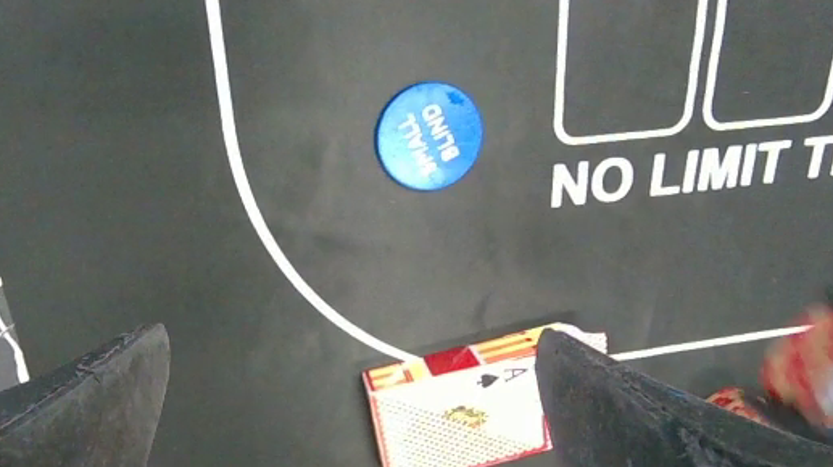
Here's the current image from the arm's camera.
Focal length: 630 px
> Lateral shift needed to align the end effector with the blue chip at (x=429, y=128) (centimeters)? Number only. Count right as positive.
3.3
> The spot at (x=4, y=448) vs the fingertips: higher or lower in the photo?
lower
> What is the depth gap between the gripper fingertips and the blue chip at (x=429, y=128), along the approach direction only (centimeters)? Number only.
14.9
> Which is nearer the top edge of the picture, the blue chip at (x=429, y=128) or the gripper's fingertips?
the blue chip at (x=429, y=128)
